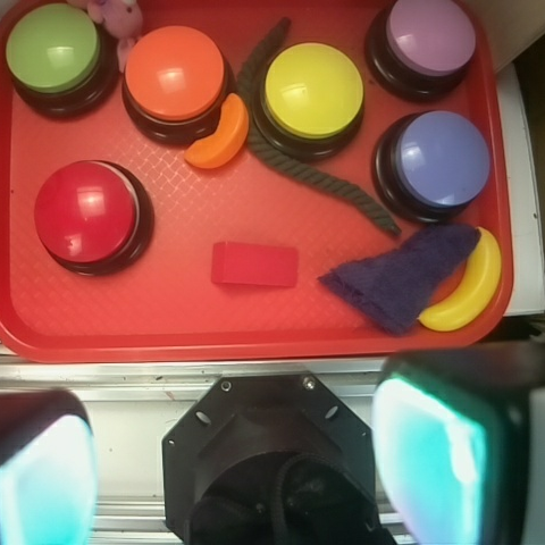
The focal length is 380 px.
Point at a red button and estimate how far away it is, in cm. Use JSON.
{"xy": [86, 212], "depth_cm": 25.4}
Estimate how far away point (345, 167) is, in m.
0.291
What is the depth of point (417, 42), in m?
0.267
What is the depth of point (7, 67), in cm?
28.6
